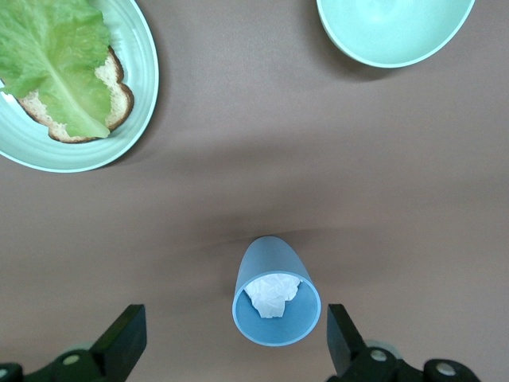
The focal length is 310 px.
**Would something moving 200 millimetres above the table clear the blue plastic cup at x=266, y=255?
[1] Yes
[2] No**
1

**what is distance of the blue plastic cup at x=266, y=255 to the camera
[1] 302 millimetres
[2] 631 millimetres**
1

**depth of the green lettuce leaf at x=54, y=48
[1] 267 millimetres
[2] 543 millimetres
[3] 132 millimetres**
1

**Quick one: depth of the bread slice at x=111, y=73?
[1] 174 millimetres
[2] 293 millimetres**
2

